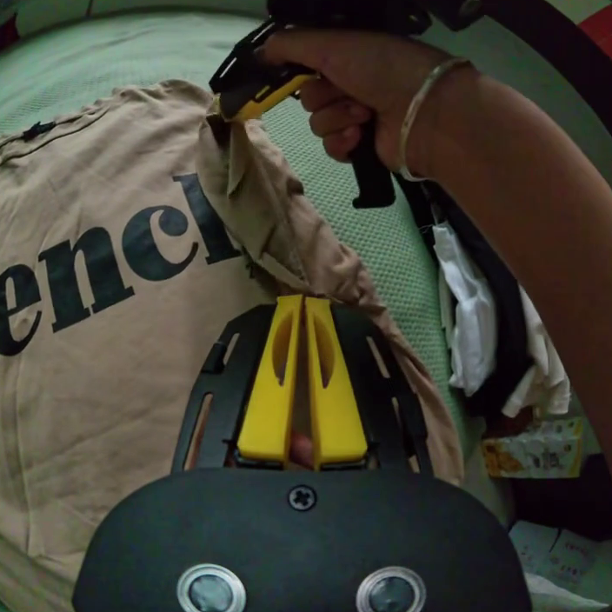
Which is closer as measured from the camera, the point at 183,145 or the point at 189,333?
the point at 189,333

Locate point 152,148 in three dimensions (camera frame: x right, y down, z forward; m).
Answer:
(-0.167, -0.172, 0.202)

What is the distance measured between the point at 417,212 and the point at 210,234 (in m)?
0.312

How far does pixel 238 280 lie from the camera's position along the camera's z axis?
206mm

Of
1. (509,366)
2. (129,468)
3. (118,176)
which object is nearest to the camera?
(129,468)

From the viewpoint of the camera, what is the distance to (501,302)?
0.694 feet

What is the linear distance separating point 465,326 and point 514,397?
11.2cm

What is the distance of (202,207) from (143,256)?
0.240 ft

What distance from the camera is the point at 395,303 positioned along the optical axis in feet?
0.890

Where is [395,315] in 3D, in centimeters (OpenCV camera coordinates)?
(10.3, 1.0, 26.7)

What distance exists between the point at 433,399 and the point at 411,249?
7.87 inches

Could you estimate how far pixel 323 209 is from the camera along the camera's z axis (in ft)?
0.895

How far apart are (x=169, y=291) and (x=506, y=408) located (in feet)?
1.260

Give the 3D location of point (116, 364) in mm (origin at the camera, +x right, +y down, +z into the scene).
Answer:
(-140, 42, 145)

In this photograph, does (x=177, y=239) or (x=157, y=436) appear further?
(x=177, y=239)

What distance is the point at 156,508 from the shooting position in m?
0.039

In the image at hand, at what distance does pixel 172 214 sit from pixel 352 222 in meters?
0.200

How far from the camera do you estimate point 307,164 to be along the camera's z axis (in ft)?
0.957

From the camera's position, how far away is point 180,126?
0.743ft

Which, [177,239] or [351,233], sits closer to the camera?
[177,239]

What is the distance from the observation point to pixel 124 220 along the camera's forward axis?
0.174 metres

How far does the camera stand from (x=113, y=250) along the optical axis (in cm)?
16.4

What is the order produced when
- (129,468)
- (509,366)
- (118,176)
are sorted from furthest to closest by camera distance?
(509,366) → (118,176) → (129,468)
